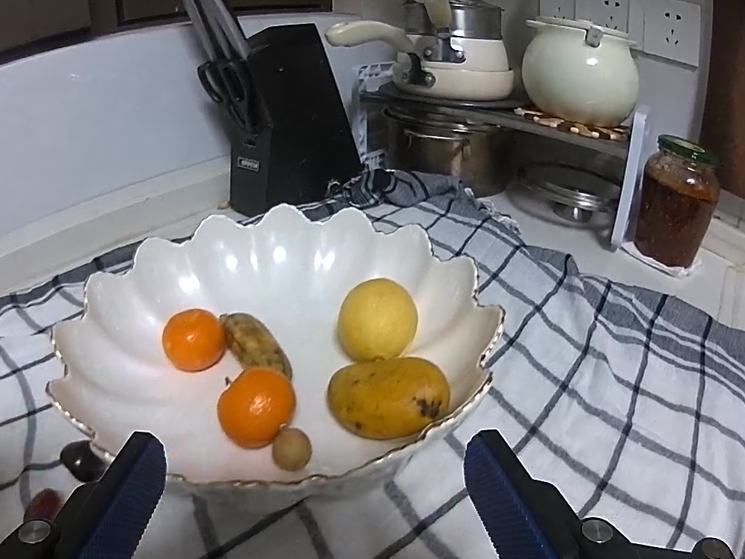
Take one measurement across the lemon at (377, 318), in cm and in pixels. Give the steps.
Physical size ≈ 5.4 cm
Edge pixels: (336, 322), (417, 315)
Size in pixels = √((417 - 336)² + (322 - 315)²) = 81 px
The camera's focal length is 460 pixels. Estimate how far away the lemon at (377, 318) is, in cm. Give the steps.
Depth = focal length · physical size / size in pixels = 460 · 5.4 / 81 = 30.7 cm
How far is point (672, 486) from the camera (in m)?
0.21
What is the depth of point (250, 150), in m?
0.52
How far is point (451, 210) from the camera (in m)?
0.53
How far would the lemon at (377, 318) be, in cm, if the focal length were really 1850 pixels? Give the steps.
Depth = focal length · physical size / size in pixels = 1850 · 5.4 / 81 = 123.3 cm
